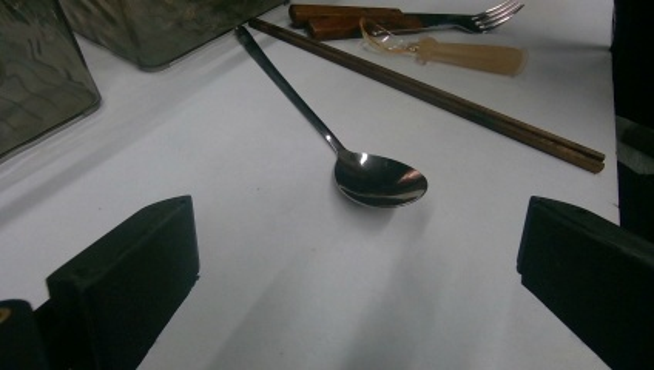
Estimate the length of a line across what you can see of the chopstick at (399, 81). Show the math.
Actual size ≈ 25.4 cm
Opposite edges: (250, 20), (603, 165)
Size in the image = √((603 − 250)² + (165 − 20)²) = 382 px
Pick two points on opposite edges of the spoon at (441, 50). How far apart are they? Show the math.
Actual size ≈ 12.0 cm
Opposite edges: (363, 35), (522, 66)
Size in the image = √((522 − 363)² + (66 − 35)²) = 162 px
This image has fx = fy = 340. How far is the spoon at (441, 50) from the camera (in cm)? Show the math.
Depth = focal length × actual size ÷ size in the image = 340 × 12.0 ÷ 162 = 25.2 cm
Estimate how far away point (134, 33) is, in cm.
18.2
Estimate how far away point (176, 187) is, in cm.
15.3
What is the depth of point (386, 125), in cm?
20.1
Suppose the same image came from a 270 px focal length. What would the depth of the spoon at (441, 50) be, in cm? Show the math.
Depth = focal length × actual size ÷ size in the image = 270 × 12.0 ÷ 162 = 20.0 cm
